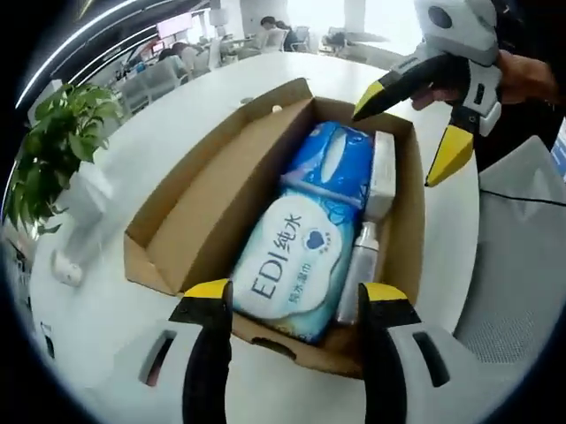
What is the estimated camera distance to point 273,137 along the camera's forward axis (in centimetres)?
19.6

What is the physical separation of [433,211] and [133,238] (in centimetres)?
43.0

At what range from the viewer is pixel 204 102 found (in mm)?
472

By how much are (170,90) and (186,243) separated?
2.384 meters

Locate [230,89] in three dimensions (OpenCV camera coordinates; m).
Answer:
(-0.202, -0.385, 0.514)

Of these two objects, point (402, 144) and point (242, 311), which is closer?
point (242, 311)

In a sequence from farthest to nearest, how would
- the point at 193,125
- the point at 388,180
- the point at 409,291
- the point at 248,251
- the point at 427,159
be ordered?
the point at 193,125 > the point at 427,159 > the point at 388,180 > the point at 248,251 > the point at 409,291

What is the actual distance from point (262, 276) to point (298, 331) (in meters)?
0.055

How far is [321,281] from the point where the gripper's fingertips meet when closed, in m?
0.029

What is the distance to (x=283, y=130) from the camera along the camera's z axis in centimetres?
19.8

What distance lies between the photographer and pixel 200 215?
0.161 m

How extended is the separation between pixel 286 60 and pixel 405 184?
2.858ft

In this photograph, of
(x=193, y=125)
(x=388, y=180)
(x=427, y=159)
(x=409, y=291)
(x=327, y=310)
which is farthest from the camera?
(x=193, y=125)

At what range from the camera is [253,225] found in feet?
0.594

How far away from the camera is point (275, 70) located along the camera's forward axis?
0.607 m

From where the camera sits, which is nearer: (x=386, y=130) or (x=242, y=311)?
(x=242, y=311)

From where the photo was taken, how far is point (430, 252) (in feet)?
0.629

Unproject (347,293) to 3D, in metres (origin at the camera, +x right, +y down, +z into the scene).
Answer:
(0.051, 0.080, 0.152)

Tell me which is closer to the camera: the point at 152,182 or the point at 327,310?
the point at 327,310

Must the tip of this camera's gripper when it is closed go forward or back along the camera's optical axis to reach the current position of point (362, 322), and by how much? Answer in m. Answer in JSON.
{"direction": "back", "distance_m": 0.050}

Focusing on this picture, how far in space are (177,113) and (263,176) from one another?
512mm

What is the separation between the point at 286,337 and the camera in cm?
11.6

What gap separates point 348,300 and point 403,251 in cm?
6.9

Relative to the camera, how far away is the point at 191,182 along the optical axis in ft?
0.833

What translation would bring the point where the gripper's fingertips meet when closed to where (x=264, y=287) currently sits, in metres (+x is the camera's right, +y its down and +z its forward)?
(-0.018, 0.012, 0.009)

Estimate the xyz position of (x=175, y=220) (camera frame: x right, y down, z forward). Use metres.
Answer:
(-0.139, 0.018, 0.195)

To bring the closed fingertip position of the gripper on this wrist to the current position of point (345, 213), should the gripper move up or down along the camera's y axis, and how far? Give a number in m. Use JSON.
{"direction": "up", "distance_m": 0.043}
